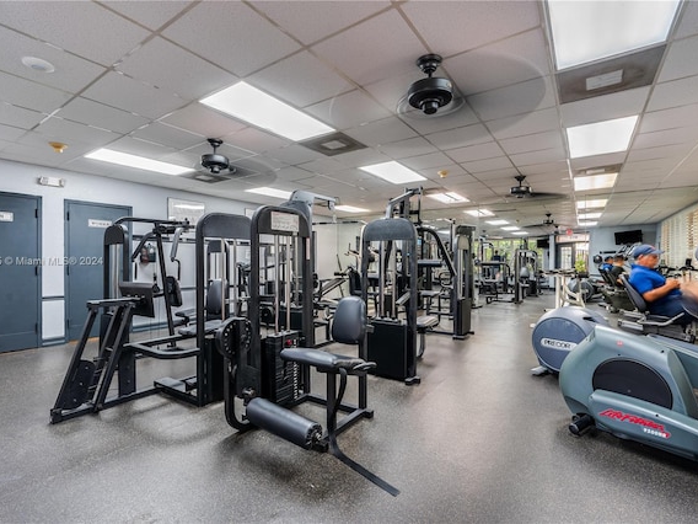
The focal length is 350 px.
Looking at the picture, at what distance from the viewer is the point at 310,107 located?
3.54 metres

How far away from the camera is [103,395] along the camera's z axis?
114 inches

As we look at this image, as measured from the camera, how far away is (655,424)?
2.11m

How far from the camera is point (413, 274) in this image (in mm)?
3675

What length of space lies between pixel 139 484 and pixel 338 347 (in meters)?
3.43

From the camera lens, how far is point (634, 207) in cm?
931

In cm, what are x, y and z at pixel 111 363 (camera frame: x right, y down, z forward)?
(-201, 86, 293)

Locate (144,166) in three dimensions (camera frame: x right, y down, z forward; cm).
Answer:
(-321, -149, 545)

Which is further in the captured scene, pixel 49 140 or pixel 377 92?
pixel 49 140

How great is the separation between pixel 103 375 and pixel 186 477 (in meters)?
1.59

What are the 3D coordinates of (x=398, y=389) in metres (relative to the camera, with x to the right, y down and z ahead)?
(0.49, 1.25, 3.50)

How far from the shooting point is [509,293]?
1233 centimetres

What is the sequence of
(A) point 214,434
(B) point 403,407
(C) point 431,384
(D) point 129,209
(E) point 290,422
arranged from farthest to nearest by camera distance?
(D) point 129,209 → (C) point 431,384 → (B) point 403,407 → (A) point 214,434 → (E) point 290,422

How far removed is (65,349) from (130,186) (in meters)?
2.94

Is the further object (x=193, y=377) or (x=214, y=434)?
(x=193, y=377)

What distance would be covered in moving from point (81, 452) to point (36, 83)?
9.75 ft

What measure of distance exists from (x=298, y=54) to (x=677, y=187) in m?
8.10

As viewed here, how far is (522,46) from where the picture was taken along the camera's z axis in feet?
8.36

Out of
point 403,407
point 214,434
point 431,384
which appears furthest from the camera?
point 431,384

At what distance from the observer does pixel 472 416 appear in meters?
2.90

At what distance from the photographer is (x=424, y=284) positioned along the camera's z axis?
24.5 feet

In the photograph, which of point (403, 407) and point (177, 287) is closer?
point (403, 407)

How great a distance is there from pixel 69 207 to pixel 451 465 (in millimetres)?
6495
